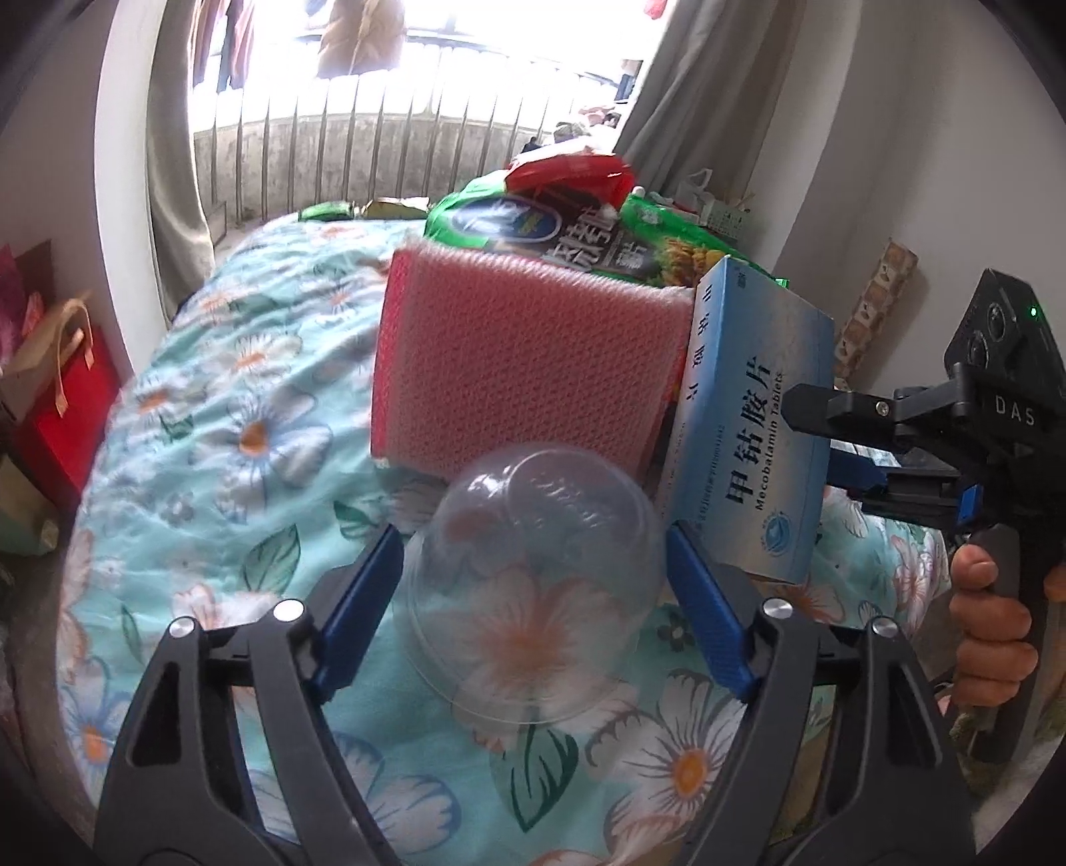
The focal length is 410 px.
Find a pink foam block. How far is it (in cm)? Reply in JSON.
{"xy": [494, 350], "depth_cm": 13.0}
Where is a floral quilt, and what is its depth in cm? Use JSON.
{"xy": [234, 482], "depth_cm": 13.4}
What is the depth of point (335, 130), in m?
1.52
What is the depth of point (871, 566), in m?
0.17
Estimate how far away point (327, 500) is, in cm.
14.2
